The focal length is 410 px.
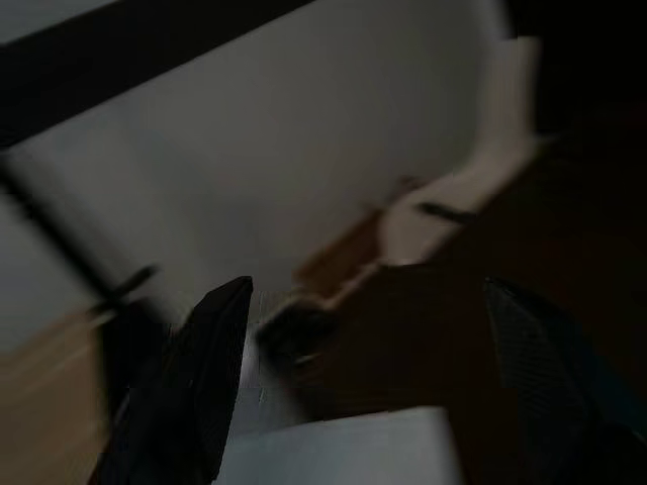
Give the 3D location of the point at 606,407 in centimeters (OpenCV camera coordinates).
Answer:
(4.4, 2.7, 6.4)

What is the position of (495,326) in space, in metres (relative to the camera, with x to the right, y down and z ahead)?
(0.042, 0.022, 0.101)

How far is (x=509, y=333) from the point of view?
0.304 feet

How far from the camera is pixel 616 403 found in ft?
0.213

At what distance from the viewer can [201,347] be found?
0.075 meters

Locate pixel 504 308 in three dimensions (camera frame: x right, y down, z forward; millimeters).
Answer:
(42, 17, 96)

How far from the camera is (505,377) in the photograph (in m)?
0.094

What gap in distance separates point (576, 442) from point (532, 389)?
0.052 ft

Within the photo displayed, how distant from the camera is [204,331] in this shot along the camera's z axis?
79mm

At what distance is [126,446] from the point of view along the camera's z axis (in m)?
0.061

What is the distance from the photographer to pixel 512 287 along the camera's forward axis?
0.098 metres

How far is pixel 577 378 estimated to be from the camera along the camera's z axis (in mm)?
69

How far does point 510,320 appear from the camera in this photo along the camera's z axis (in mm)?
92
